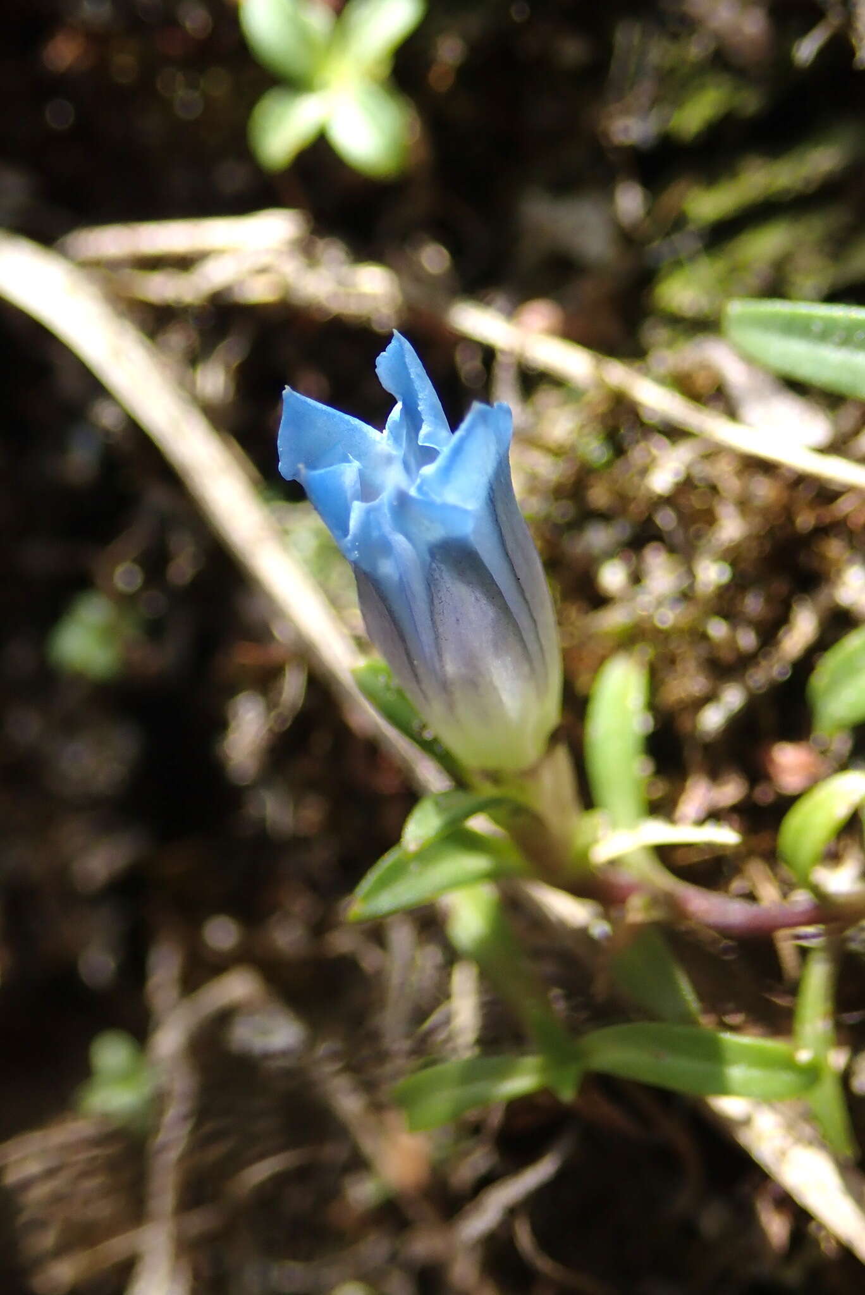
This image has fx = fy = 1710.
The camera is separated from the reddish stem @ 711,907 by 10.7 cm.
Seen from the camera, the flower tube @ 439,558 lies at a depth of 8.8 cm.
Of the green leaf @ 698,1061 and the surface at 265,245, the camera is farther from the surface at 265,245.
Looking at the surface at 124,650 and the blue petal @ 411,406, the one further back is the surface at 124,650.
